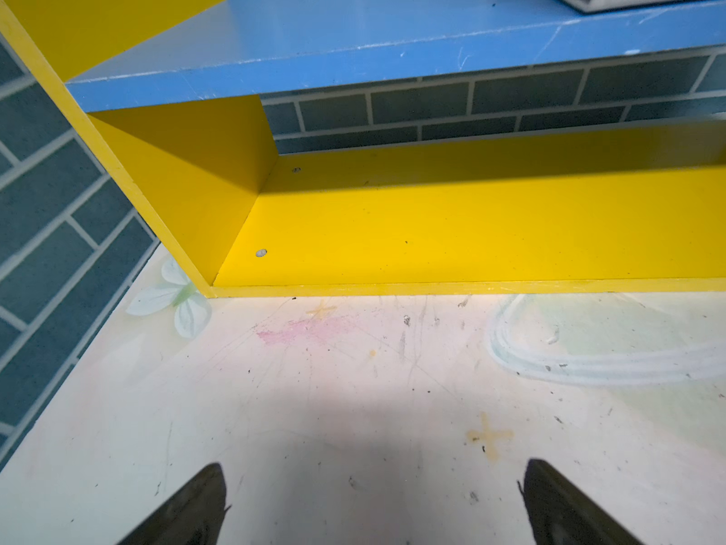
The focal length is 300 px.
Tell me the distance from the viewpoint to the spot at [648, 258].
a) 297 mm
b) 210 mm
b) 210 mm
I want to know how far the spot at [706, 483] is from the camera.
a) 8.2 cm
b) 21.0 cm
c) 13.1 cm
c) 13.1 cm
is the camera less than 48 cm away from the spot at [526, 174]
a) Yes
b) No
a) Yes
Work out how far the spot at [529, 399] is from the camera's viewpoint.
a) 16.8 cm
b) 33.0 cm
a) 16.8 cm
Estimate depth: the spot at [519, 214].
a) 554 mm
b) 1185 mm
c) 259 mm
c) 259 mm
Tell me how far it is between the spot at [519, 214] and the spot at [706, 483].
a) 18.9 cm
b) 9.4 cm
a) 18.9 cm
